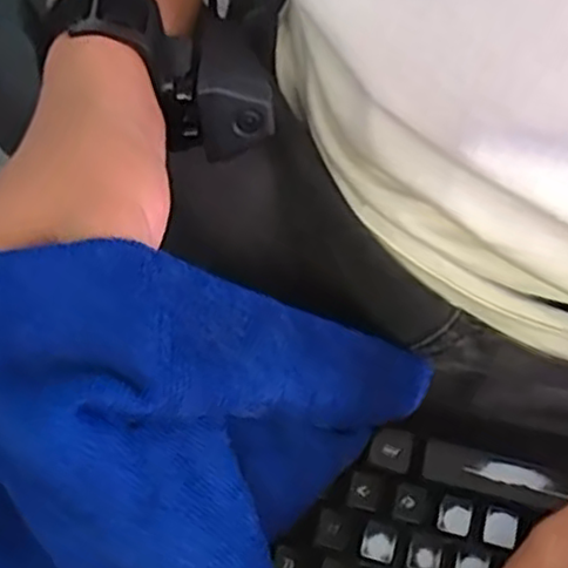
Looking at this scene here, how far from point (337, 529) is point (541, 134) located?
167 mm

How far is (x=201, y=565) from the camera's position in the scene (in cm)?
24.3

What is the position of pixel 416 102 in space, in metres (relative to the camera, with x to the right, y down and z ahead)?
(0.049, -0.067, 0.308)

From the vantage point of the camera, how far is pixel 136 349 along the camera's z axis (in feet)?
0.774

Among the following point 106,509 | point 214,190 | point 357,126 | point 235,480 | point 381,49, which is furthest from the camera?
point 214,190

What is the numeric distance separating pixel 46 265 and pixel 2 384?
3.8 cm

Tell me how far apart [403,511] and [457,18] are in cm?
18.8

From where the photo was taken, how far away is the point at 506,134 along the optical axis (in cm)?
28.7

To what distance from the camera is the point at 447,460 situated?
1.102 feet

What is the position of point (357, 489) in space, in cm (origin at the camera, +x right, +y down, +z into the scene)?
(3.0, 8.6, 32.5)

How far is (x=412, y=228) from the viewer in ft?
1.177

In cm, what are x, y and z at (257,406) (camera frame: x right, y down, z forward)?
(-0.9, 4.1, 26.1)

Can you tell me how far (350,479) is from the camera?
12.82 inches

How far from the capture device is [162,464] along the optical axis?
238mm

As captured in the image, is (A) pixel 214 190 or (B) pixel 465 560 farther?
(A) pixel 214 190

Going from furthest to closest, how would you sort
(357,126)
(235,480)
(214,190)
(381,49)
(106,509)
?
(214,190) > (357,126) > (381,49) > (235,480) > (106,509)

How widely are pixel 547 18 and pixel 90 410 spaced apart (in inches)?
7.20

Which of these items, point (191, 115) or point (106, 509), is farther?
point (191, 115)

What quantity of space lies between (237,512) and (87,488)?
0.053 meters

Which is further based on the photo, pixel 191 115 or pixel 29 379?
pixel 191 115

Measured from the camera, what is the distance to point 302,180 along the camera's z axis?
388 mm

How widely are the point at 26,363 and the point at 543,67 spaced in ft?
0.614

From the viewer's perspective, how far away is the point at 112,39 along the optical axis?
0.994ft
